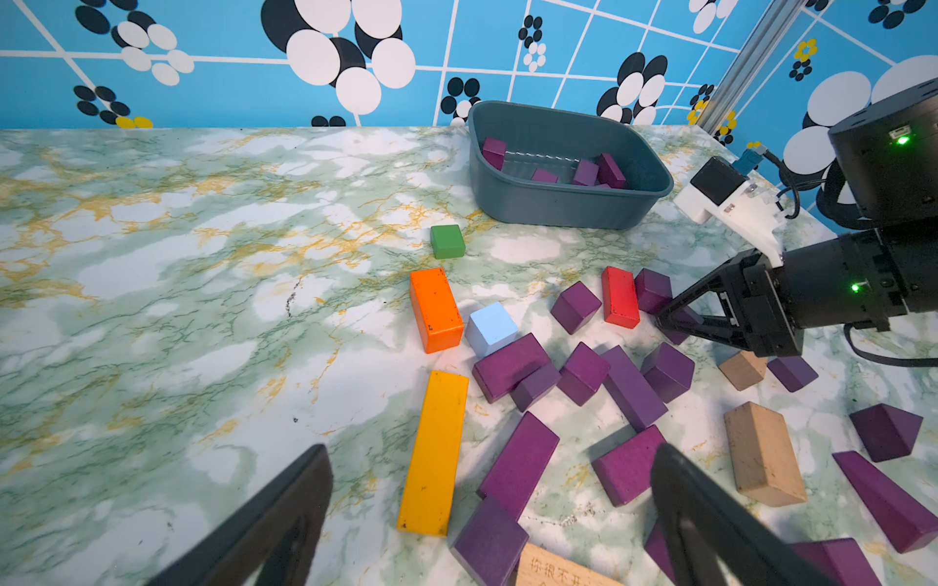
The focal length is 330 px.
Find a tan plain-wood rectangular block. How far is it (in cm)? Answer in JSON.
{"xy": [767, 470], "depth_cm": 23.4}
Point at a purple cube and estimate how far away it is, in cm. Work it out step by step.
Location: (509, 483)
Edges: (501, 453), (540, 477)
Span in pixels = √((540 - 501)² + (477 - 453)²) = 46 px
Physical span ≈ 2.9 cm
Depth = focal length × physical span / span in pixels = 330 × 2.9 / 46 = 20.8 cm
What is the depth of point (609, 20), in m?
0.503
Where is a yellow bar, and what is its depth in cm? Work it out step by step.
Location: (431, 477)
Edges: (414, 450), (458, 457)
Span in pixels = √((458 - 414)² + (457 - 450)²) = 45 px
Physical span ≈ 2.9 cm
Depth = focal length × physical span / span in pixels = 330 × 2.9 / 45 = 21.3 cm
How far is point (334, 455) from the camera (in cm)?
21.2
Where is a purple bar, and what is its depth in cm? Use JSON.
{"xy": [506, 367], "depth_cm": 25.9}
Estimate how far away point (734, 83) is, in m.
0.681
